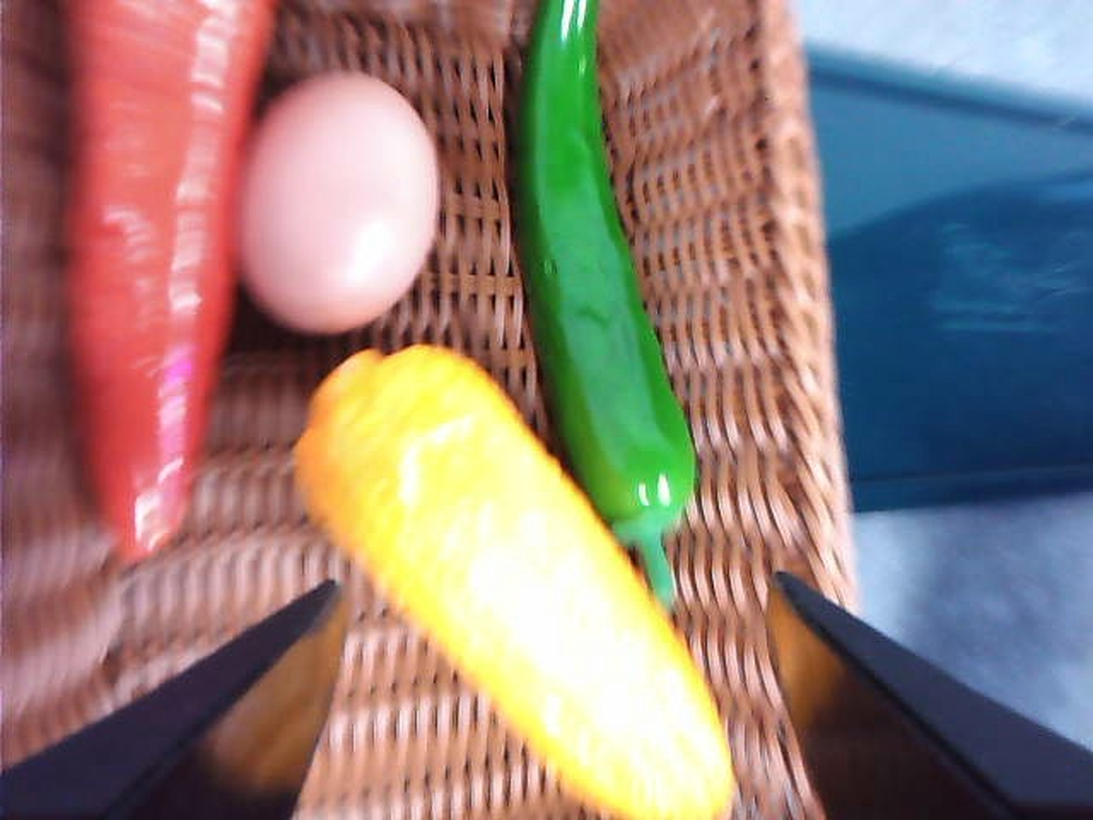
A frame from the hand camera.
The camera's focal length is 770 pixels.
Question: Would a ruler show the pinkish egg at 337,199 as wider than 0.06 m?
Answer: no

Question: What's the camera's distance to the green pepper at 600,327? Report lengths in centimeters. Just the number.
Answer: 19.2

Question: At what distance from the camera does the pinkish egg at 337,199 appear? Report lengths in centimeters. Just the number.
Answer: 16.2

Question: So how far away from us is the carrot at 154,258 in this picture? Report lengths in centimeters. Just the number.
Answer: 15.4

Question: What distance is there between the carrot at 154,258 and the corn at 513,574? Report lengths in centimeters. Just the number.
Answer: 9.5

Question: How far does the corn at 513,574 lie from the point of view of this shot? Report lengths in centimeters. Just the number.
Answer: 16.1

